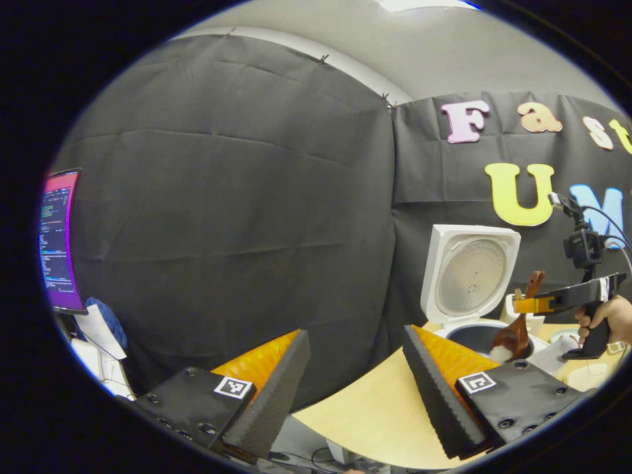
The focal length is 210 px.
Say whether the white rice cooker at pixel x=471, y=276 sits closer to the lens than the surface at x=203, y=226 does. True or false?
true
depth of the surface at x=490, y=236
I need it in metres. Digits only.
0.341
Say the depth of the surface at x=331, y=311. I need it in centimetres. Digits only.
90.2
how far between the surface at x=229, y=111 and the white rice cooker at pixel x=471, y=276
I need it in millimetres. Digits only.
951
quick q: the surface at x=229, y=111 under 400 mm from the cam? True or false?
false
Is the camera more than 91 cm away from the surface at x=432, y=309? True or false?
false
